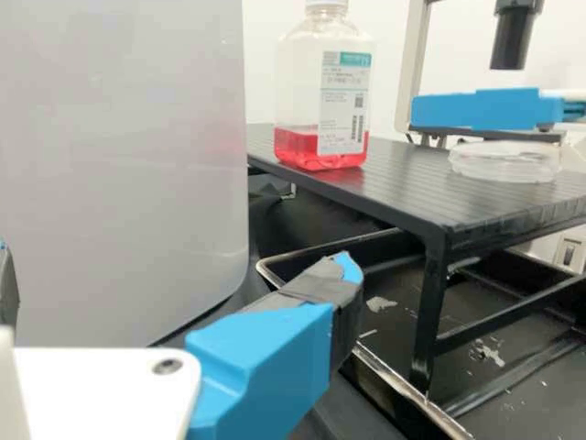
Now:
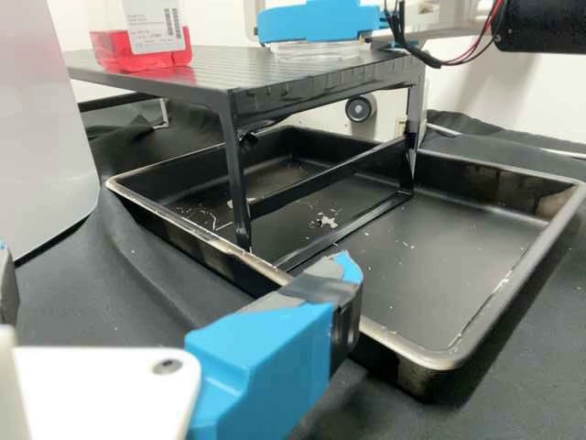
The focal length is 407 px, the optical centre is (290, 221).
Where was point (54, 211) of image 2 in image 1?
[208, 288]
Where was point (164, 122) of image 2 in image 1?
[291, 193]
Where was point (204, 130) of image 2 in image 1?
[332, 208]
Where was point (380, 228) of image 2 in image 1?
[556, 377]
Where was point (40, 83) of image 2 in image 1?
[226, 171]
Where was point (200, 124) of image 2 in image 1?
[327, 200]
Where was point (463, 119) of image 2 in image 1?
out of view
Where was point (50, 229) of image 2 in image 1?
[201, 306]
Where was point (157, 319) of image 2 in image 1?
out of view
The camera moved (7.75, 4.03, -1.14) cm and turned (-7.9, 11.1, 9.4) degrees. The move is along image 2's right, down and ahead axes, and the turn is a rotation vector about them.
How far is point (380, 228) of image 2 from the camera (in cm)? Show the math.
Same point in image 1: (556, 377)
Lens distortion: small
With the camera's turn undone = (556, 377) rotated by (7.9, -11.1, -9.4) degrees = (463, 271)
Parallax in x = 463 − 380 = 83 px
Pixels from centre = 463 − 290 = 173 px
Depth = (focal length × move right − pixels from centre × move ahead) / parallax = (407 × 7.75 − 173 × (-1.14)) / 83 = (3154.25 − (-197.22)) / 83 = 3351.47 / 83 = 40.4 cm
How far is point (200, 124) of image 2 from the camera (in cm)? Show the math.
Same point in image 1: (327, 200)
Lens distortion: small
With the camera's turn undone = (327, 200) rotated by (7.9, -11.1, -9.4) degrees = (239, 144)
Parallax in x = 239 − 200 = 39 px
Pixels from centre = 239 − 290 = -51 px
Depth = (focal length × move right − pixels from centre × move ahead) / parallax = (407 × 7.75 − (-51) × (-1.14)) / 39 = (3154.25 − 58.14) / 39 = 3096.11 / 39 = 79.4 cm
